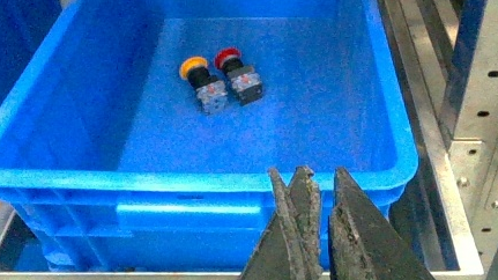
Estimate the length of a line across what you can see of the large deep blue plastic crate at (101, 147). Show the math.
Physical size ≈ 32.7 cm
Edge pixels: (9, 97), (400, 93)
Size in pixels = √((400 − 9)² + (97 − 93)²) = 391 px
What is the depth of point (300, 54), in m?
0.68
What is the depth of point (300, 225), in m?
0.08
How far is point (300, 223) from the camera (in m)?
0.08
